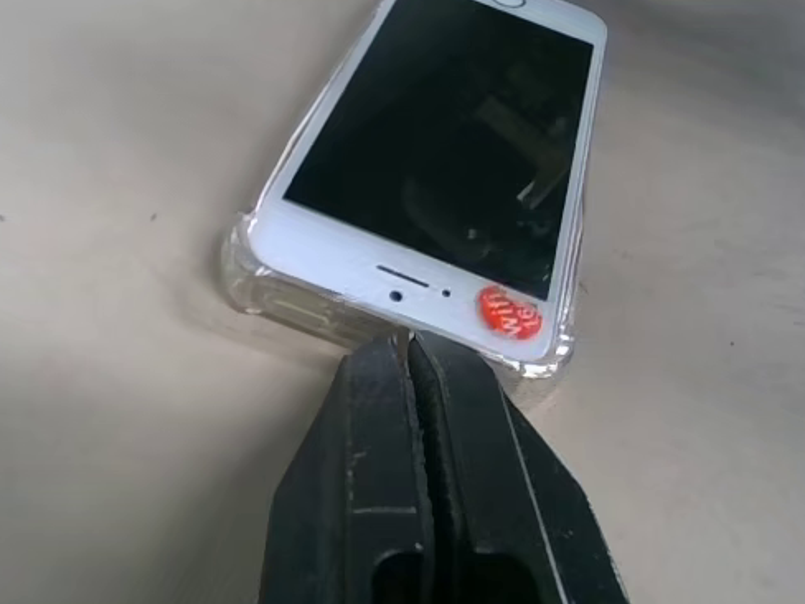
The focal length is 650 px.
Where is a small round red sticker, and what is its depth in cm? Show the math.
Position in the image: (512, 312)
Opposite edges: (477, 299), (538, 332)
Size in the image = sqrt((538 - 477)^2 + (332 - 299)^2) = 69 px
Actual size: about 1.2 cm
Distance from the camera = focal length * actual size / size in the image = 650 * 1.2 / 69 = 11.3 cm
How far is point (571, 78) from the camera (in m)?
0.154
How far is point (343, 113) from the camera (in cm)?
12.5
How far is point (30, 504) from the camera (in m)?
0.085
